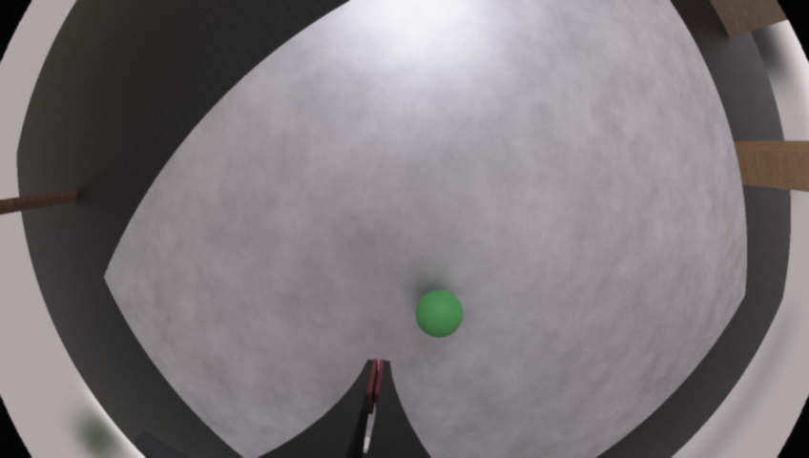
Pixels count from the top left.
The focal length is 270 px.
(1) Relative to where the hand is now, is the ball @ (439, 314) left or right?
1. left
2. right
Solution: 2.
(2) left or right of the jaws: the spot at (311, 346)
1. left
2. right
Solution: 1.
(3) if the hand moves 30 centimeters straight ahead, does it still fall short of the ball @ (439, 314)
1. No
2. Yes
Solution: 1.
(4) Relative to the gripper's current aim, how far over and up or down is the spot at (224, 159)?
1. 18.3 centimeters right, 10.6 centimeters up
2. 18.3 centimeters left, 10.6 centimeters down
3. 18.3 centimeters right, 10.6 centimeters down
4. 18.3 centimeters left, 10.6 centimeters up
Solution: 4.
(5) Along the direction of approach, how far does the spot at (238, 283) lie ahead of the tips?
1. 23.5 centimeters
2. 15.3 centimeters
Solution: 2.
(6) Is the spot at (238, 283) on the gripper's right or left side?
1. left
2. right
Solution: 1.
